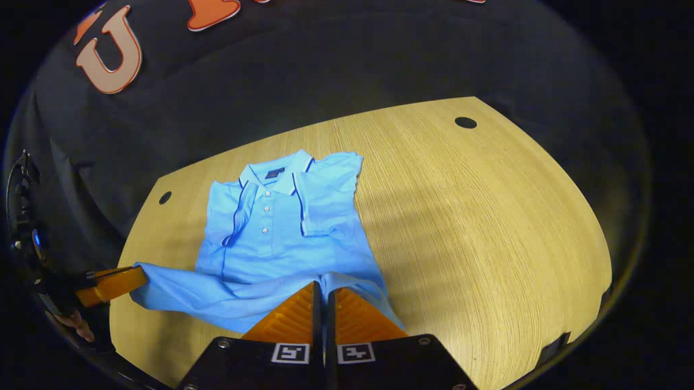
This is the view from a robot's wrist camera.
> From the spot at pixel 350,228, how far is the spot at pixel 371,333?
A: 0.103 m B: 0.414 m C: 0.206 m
C: 0.206 m
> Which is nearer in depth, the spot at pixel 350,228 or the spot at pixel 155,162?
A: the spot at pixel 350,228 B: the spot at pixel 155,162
A: the spot at pixel 350,228
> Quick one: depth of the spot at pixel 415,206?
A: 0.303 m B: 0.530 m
A: 0.303 m
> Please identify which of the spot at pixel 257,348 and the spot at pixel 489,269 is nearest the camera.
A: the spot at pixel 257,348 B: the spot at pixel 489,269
A: the spot at pixel 257,348
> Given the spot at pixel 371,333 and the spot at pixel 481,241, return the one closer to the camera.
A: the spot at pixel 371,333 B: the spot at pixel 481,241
A: the spot at pixel 371,333
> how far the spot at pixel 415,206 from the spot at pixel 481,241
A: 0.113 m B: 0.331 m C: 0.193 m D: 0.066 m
A: 0.113 m
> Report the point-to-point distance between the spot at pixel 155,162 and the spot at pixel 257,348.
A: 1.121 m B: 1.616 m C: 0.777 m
C: 0.777 m
